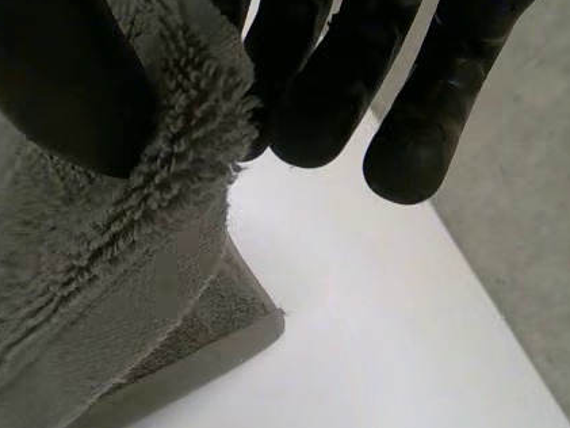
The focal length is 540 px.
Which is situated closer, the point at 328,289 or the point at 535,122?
the point at 328,289

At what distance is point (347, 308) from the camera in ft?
1.529

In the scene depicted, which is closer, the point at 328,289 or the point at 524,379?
the point at 328,289

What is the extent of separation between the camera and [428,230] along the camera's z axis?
60.2cm

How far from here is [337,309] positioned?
1.505ft

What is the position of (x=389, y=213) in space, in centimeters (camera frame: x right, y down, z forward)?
(10.7, -0.1, 56.7)

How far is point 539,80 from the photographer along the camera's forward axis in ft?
1.863

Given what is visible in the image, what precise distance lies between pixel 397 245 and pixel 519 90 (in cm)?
21.2

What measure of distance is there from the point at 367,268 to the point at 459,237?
7.34 inches

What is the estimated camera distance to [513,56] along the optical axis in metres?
0.576

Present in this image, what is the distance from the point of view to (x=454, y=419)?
493 millimetres

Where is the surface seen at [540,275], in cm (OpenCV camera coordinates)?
(27.4, 6.6, 59.8)

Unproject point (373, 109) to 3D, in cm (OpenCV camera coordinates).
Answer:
(10.7, -12.9, 66.7)

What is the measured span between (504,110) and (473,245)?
15.5 cm

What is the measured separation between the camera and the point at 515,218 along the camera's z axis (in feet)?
1.981

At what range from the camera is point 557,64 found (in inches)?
21.90

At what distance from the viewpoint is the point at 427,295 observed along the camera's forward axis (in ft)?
1.798

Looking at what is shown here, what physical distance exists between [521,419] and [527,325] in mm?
105

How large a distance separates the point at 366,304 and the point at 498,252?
21.7 centimetres

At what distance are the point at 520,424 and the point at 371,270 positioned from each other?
0.223 meters
